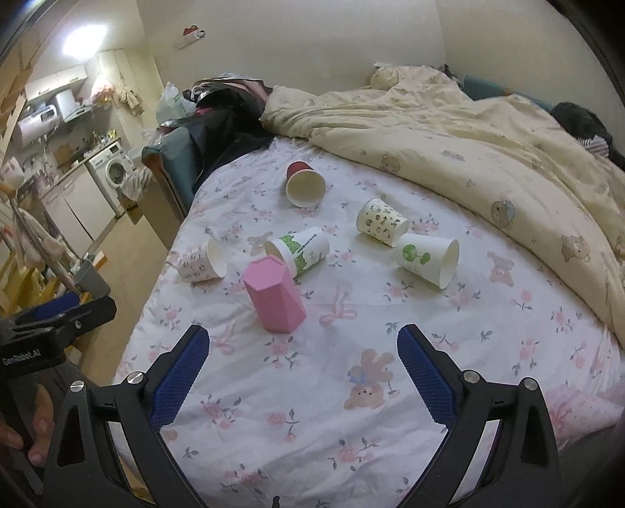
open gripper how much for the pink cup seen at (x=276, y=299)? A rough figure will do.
5 cm
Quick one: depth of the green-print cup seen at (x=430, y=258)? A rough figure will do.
28 cm
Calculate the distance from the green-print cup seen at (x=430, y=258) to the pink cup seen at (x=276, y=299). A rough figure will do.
20 cm
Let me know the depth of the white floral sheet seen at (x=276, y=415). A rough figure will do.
23 cm
